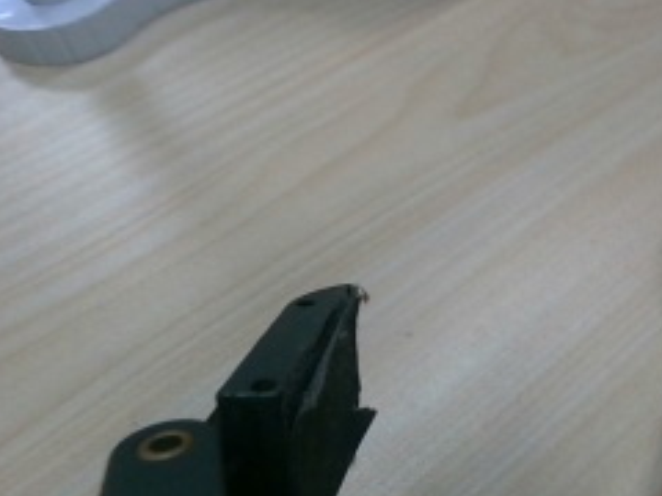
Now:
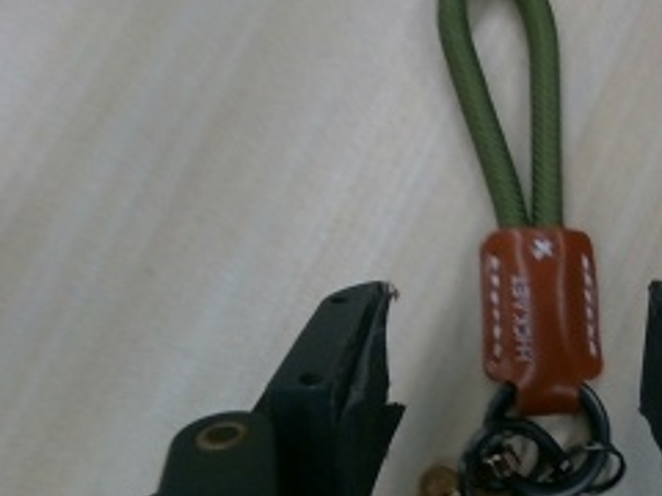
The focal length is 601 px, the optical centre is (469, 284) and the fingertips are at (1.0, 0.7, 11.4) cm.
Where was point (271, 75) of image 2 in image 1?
[550, 241]
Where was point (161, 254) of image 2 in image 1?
[422, 326]
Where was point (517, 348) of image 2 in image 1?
out of view
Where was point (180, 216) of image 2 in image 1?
[448, 305]
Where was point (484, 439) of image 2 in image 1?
out of view
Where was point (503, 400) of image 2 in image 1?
out of view
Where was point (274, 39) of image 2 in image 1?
[560, 221]
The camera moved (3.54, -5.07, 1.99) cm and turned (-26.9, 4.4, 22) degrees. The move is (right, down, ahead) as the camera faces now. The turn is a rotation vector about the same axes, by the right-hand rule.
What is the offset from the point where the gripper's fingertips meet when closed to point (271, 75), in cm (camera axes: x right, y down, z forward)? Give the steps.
Match in image 1: (550, 241)
Lens distortion: small
Corrected for the turn = (550, 241) rotated by (26.9, -4.4, -22) degrees = (427, -93)
Shift in y = -93 - 75 = -168 px
Pixels from centre = -93 - 284 = -377 px
Depth = (focal length × move down - pixels from centre × move ahead) / shift = (601 × (-5.07) - (-377) × 1.99) / (-168) = (-3047.07 - (-750.23)) / (-168) = -2296.84 / (-168) = 13.7 cm
Right of the camera = (x - centre x) × depth / focal length = (271 - 469) × 13.7 / 601 = -4.5 cm
Down from the camera = (y - centre y) × depth / focal length = (75 - 284) × 13.7 / 601 = -4.8 cm
Offset = (right, down, depth) - fingertips = (-4.5, -4.8, 13.7) - (1.0, 0.7, 11.4) = (-5.5, -5.5, 2.3) cm
Would the fingertips close on that exact spot? no
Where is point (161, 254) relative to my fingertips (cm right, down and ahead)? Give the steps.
Match in image 1: (422, 326)
Lens distortion: small
Corrected for the turn = (422, 326) rotated by (26.9, -4.4, -22) degrees = (334, 63)
Shift in y = 63 - 254 = -191 px
Pixels from centre = 63 - 284 = -221 px
Depth = (focal length × move down - pixels from centre × move ahead) / shift = (601 × (-5.07) - (-221) × 1.99) / (-191) = (-3047.07 - (-439.79)) / (-191) = -2607.28 / (-191) = 13.7 cm
Right of the camera = (x - centre x) × depth / focal length = (161 - 469) × 13.7 / 601 = -7.0 cm
Down from the camera = (y - centre y) × depth / focal length = (254 - 284) × 13.7 / 601 = -0.7 cm
Offset = (right, down, depth) - fingertips = (-7.0, -0.7, 13.7) - (1.0, 0.7, 11.4) = (-8.0, -1.4, 2.3) cm
Would the fingertips close on that exact spot? no
